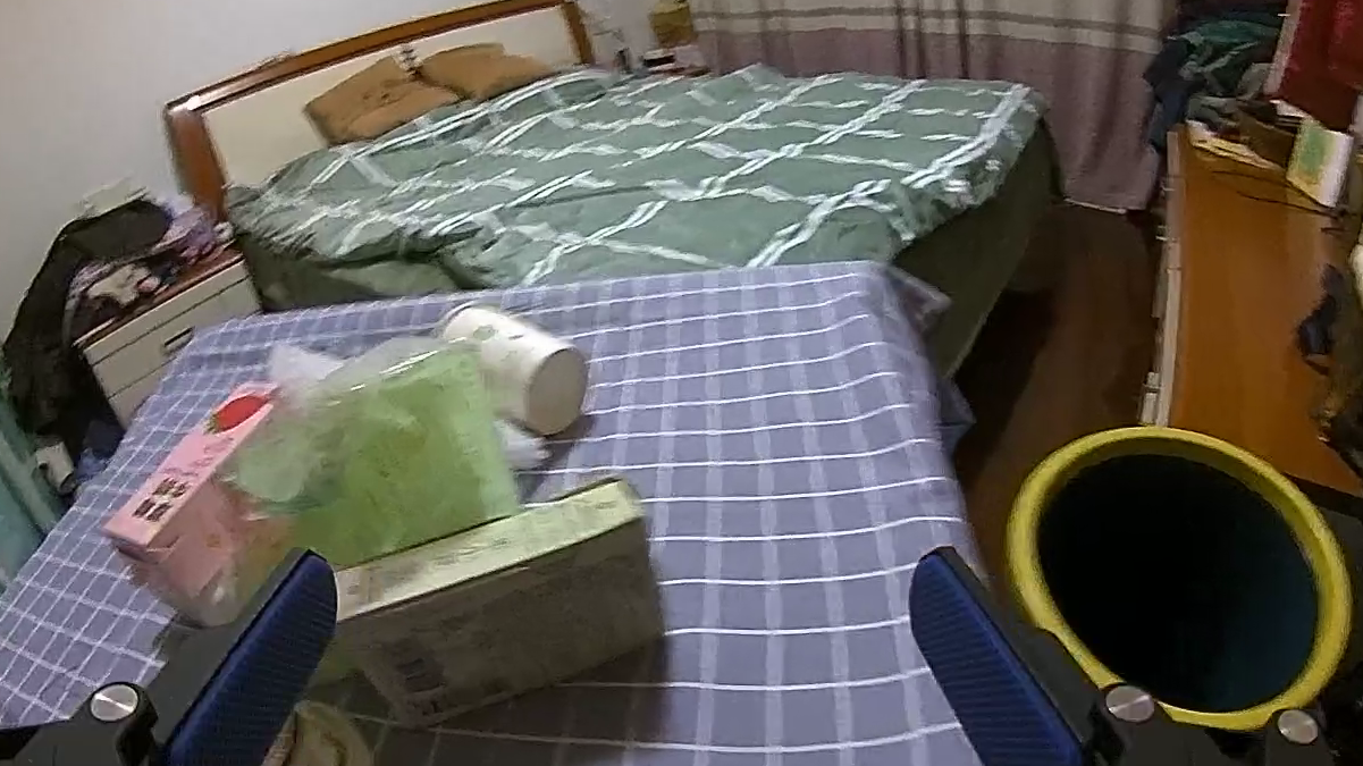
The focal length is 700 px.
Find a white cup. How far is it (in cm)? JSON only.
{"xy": [536, 375], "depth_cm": 39.2}
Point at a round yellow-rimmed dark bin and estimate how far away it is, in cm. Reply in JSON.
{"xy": [1185, 574], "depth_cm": 36.0}
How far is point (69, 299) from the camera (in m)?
1.576
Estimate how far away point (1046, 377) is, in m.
1.615
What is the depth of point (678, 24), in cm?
336.1
